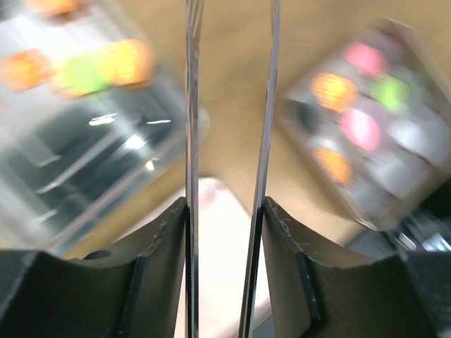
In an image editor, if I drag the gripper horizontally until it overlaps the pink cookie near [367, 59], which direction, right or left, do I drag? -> right
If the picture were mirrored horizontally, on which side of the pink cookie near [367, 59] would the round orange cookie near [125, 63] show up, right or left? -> right
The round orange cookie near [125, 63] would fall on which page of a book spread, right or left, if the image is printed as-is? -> left
